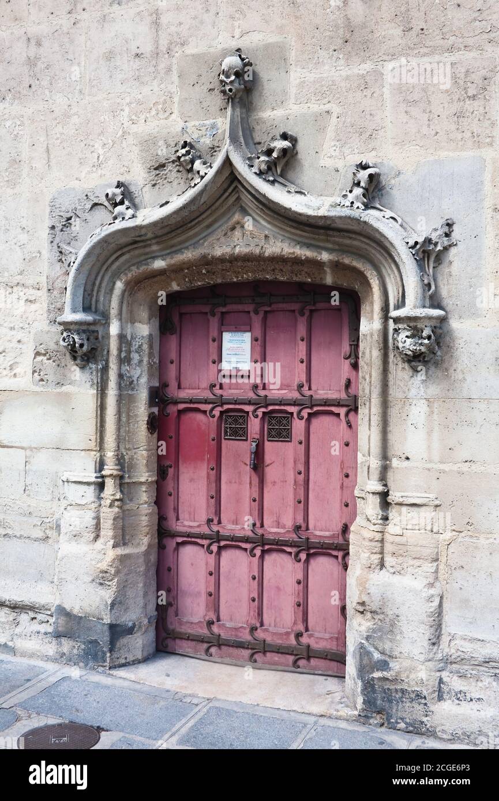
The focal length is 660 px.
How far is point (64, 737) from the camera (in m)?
2.85
